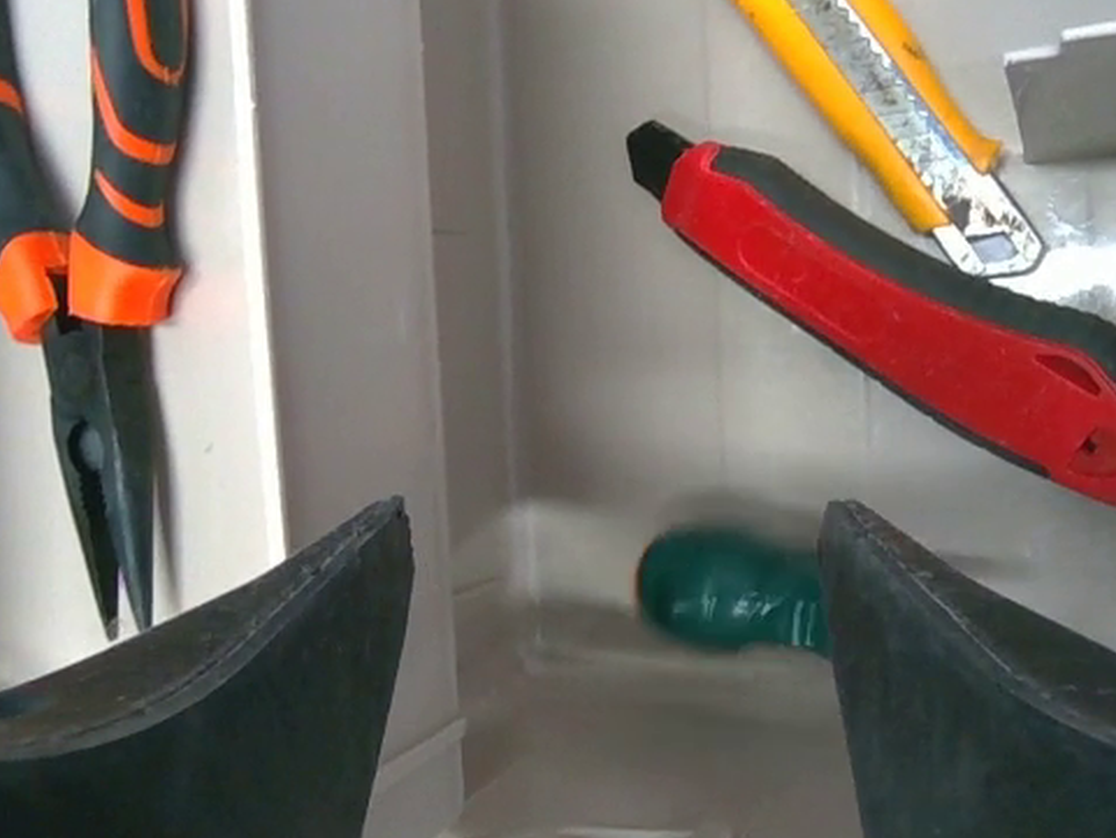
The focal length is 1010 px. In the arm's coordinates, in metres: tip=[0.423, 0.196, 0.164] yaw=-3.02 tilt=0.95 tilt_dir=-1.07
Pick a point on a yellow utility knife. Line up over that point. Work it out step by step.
Yellow utility knife: at (838, 38)
Where the gripper would land: (851, 450)
Error right in the image: about 0.003 m
Error up in the image: about 0.106 m
Image right, in the arm's axes = (cos(yaw), sin(yaw)) = (cos(-3.02), sin(-3.02)) = (-0.993, -0.121)
Image up, in the arm's axes = (-sin(yaw), cos(yaw)) = (0.121, -0.993)
Move = error right * image right + error up * image up = 0.003 * (-0.993, -0.121) + 0.106 * (0.121, -0.993) = (0.010, -0.106) m
Target = tip + move = (0.423, 0.196) + (0.010, -0.106) = (0.433, 0.090) m
Distance to move = sqrt(0.010^2 + (-0.106)^2) = 0.106 m
Lined up before moving (within 0.02 m)? 0.106 >= 0.02, so no
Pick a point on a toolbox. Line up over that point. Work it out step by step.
Toolbox: at (455, 100)
Where the gripper would land: (851, 450)
Error right in the image: about -0.113 m
Error up in the image: about 0.104 m
Image right, in the arm's axes = (cos(yaw), sin(yaw)) = (cos(-3.02), sin(-3.02)) = (-0.993, -0.121)
Image up, in the arm's axes = (-sin(yaw), cos(yaw)) = (0.121, -0.993)
Move = error right * image right + error up * image up = -0.113 * (-0.993, -0.121) + 0.104 * (0.121, -0.993) = (0.125, -0.090) m
Target = tip + move = (0.423, 0.196) + (0.125, -0.090) = (0.548, 0.106) m
Distance to move = sqrt(0.125^2 + (-0.090)^2) = 0.154 m
Lined up before moving (within 0.02 m)? 0.154 >= 0.02, so no
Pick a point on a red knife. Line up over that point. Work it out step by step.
Red knife: at (1017, 367)
Where the gripper would land: (851, 450)
Error right in the image: about 0.046 m
Error up in the image: about 0.022 m
Image right, in the arm's axes = (cos(yaw), sin(yaw)) = (cos(-3.02), sin(-3.02)) = (-0.993, -0.121)
Image up, in the arm's axes = (-sin(yaw), cos(yaw)) = (0.121, -0.993)
Move = error right * image right + error up * image up = 0.046 * (-0.993, -0.121) + 0.022 * (0.121, -0.993) = (-0.043, -0.027) m
Target = tip + move = (0.423, 0.196) + (-0.043, -0.027) = (0.380, 0.169) m
Distance to move = sqrt((-0.043)^2 + (-0.027)^2) = 0.051 m
Lined up before moving (within 0.02 m)? 0.051 >= 0.02, so no
